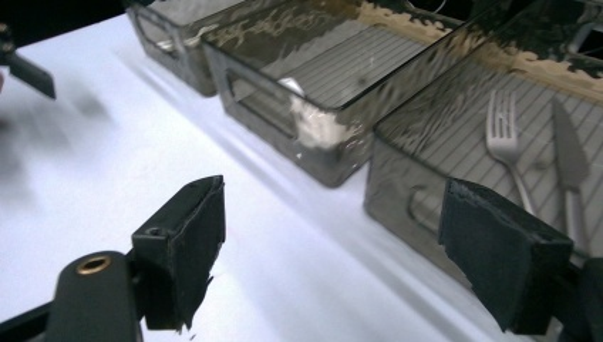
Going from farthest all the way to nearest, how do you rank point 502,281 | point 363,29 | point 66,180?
1. point 363,29
2. point 66,180
3. point 502,281

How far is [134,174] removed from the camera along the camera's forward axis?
0.263 m

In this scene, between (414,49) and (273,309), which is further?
(414,49)

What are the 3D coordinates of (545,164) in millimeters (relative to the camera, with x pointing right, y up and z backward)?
(191, 5, -240)

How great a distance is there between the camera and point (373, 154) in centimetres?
17.7

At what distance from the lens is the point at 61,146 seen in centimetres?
29.5

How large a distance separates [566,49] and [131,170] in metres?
0.408

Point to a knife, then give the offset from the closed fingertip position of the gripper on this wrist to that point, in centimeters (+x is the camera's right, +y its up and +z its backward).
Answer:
[569, 160], offset (20.1, 1.5, -12.7)

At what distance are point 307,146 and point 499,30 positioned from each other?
178mm

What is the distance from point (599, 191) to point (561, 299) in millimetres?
228

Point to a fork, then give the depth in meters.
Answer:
[507,138], 0.255 meters

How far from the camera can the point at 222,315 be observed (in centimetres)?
18.2

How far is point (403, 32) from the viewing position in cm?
38.5

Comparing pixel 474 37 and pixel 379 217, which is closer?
pixel 379 217

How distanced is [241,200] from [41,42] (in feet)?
1.470

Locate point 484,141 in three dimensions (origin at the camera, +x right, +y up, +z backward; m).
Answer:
(0.154, 0.025, -0.259)

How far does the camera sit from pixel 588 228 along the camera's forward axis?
0.671 feet

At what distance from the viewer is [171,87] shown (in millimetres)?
347

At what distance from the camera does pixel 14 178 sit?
0.887ft
